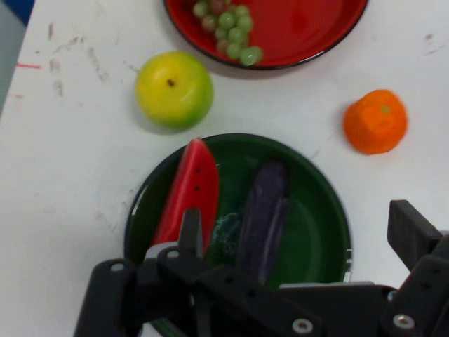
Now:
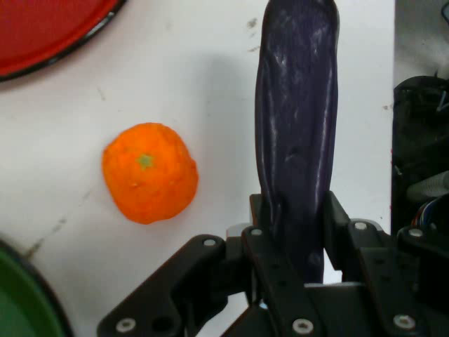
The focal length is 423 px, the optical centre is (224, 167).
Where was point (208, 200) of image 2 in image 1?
[406, 143]
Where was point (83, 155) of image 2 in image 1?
[325, 115]
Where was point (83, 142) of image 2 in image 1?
[325, 107]
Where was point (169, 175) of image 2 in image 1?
[399, 117]
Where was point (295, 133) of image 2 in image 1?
out of view
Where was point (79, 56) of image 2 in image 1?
[319, 58]
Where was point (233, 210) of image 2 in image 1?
[423, 150]
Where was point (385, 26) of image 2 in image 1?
out of view
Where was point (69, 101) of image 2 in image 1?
[314, 84]
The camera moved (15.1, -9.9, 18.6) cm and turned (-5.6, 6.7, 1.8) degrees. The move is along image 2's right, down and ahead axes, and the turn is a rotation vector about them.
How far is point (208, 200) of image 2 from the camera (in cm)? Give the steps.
In image 1: (406, 143)
Lens distortion: small
With the camera's turn undone = (406, 143) rotated by (5.6, -6.7, -1.8) degrees = (350, 98)
Shift in x = 350 - 208 = 142 px
Pixels from centre = 350 - 224 = 126 px
Depth = (focal length · move right - pixels from centre · move ahead) / shift = (423 · 15.1 - 126 · 18.6) / 142 = (6387.3 - 2343.6) / 142 = 4043.7 / 142 = 28.5 cm
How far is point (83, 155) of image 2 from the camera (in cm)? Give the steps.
In image 1: (325, 115)
Lens distortion: small
With the camera's turn undone = (325, 115) rotated by (5.6, -6.7, -1.8) degrees = (273, 71)
Shift in x = 273 - 83 = 190 px
Pixels from centre = 273 - 224 = 49 px
Depth = (focal length · move right - pixels from centre · move ahead) / shift = (423 · 15.1 - 49 · 18.6) / 190 = (6387.3 - 911.4) / 190 = 5475.9 / 190 = 28.8 cm
